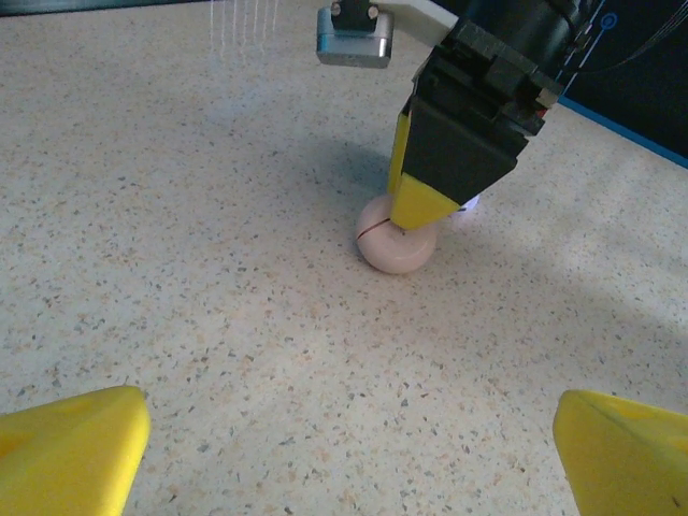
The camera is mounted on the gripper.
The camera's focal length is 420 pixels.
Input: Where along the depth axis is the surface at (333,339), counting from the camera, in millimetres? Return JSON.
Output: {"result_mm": 220}
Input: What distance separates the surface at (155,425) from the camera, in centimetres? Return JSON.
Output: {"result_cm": 17.2}
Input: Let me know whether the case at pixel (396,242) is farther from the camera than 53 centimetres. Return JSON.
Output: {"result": false}
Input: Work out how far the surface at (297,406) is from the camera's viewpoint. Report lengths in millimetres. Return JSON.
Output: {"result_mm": 191}
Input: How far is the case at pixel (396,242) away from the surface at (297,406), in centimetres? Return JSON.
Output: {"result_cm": 11.0}
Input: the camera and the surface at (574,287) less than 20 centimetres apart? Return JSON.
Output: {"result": false}
